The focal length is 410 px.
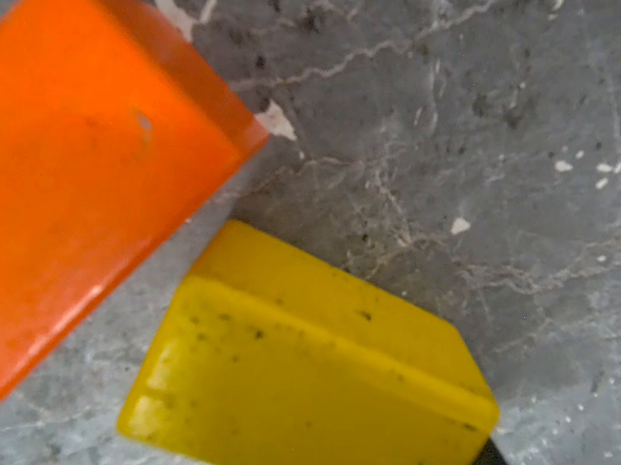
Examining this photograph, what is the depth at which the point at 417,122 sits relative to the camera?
0.266 feet

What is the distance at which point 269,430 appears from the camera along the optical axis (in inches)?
2.73

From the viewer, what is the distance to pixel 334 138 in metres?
0.083

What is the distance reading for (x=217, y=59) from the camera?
0.080 meters

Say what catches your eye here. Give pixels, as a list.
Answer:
- yellow block (308, 375)

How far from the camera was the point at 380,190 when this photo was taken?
8.6cm

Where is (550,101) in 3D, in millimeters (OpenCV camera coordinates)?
(51, -26, 77)

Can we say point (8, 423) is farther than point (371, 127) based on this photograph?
Yes

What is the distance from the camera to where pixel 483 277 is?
0.091m

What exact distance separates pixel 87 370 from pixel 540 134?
0.360 ft

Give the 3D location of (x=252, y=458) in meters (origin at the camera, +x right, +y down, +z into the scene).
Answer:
(-0.008, 0.034, 0.071)

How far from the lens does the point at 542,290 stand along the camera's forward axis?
9.1 cm

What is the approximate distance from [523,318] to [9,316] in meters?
0.096

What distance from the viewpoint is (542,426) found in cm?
10.3

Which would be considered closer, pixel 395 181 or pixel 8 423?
pixel 395 181

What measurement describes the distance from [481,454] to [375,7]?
3.24 inches

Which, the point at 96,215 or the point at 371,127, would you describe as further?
the point at 371,127

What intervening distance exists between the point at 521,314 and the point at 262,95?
76 mm
